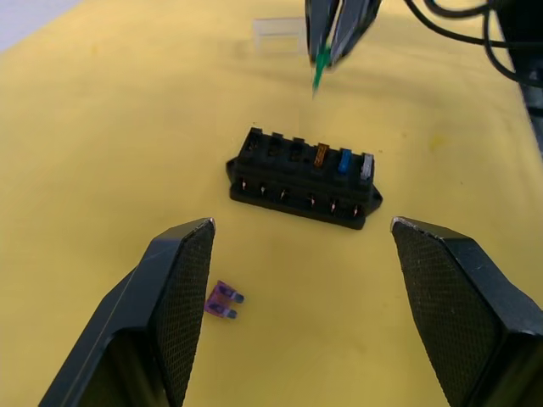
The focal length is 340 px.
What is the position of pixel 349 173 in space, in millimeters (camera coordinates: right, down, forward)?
(48, -19, 208)

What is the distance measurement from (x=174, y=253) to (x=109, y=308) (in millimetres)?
16

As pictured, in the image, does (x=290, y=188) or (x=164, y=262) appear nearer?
(x=164, y=262)

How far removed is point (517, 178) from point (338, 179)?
0.533 ft

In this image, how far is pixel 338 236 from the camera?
0.739ft

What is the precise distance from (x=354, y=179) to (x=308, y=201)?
32 mm

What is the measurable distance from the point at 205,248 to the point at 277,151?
0.456 ft

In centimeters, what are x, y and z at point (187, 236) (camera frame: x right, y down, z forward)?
(-1.9, 0.7, 7.7)

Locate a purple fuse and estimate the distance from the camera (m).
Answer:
(222, 302), 0.177 m

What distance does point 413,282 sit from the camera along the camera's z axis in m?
0.087

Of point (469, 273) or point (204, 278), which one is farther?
point (204, 278)

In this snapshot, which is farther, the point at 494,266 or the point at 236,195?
the point at 236,195

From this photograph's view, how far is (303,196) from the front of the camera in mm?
216

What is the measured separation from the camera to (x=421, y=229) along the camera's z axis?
3.28 inches

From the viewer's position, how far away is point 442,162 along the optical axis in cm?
26.7

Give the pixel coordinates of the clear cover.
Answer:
(279, 35)

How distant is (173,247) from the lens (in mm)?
72

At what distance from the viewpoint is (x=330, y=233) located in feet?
0.742

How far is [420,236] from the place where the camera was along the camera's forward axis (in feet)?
0.272
